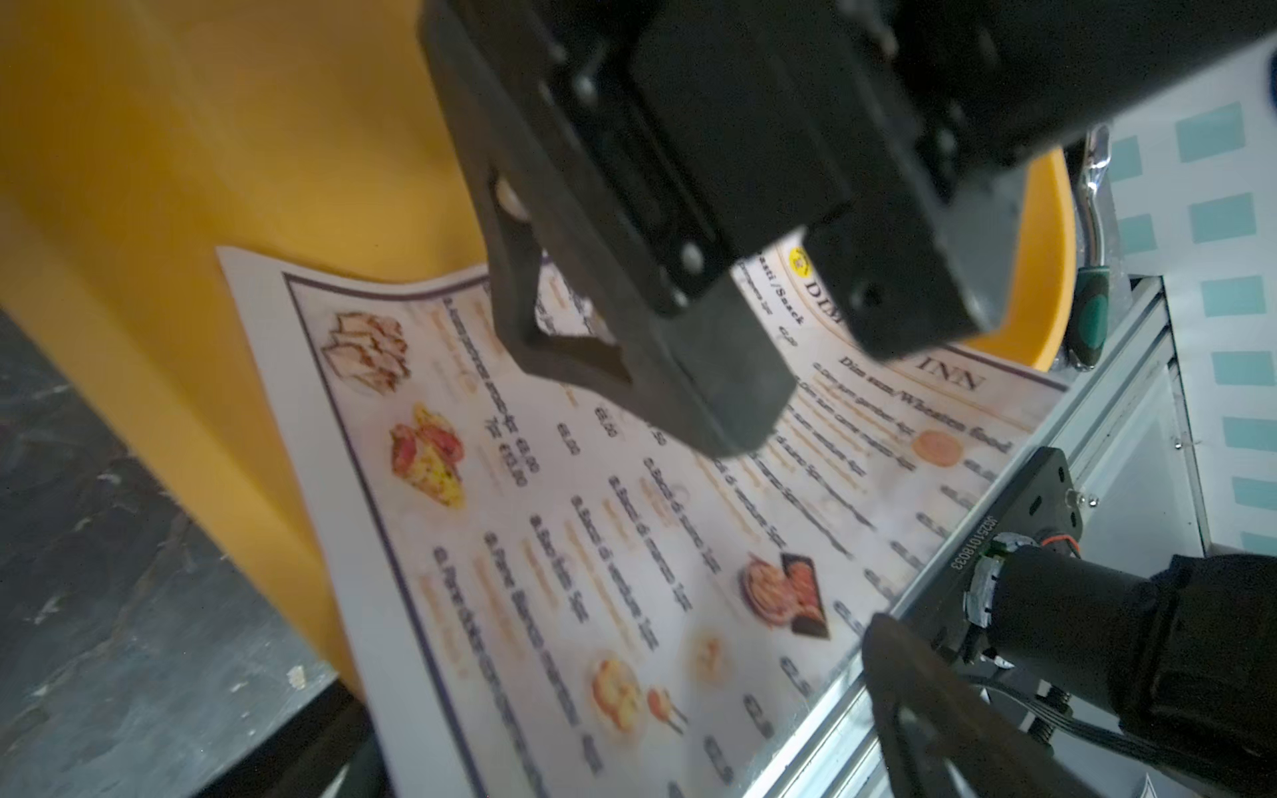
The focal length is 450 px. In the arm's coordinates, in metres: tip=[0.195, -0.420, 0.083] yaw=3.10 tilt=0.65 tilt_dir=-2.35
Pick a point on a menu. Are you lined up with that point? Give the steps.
Menu: pixel (640, 594)
Where the gripper would land if lowered vertically: (644, 639)
Gap right in the image ≈ -0.001 m
Gap up in the image ≈ 0.010 m
Image right, in the arm's axes = (cos(yaw), sin(yaw)) = (cos(3.10), sin(3.10)) = (-0.999, 0.042)
Image up, in the arm's axes = (-sin(yaw), cos(yaw)) = (-0.042, -0.999)
Move = gap right × image right + gap up × image up = -0.001 × (-0.999, 0.042) + 0.010 × (-0.042, -0.999) = (0.001, -0.010) m
New position = tip + move = (0.195, -0.420) + (0.001, -0.010) = (0.196, -0.430) m
Distance to move = √(0.001² + (-0.010)²) = 0.010 m
Lined up (within 0.02 m)? 0.010 < 0.02, so yes
